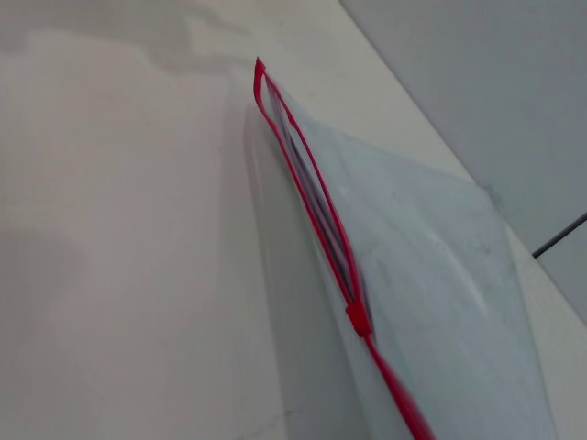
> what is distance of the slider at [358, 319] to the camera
31.4 centimetres
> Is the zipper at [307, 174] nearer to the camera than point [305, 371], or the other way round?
point [305, 371]
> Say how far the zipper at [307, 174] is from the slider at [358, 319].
10.6 centimetres
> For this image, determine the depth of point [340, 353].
30.0 centimetres
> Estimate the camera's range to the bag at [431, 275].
36.4 centimetres
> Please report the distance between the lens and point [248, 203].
33.9 centimetres
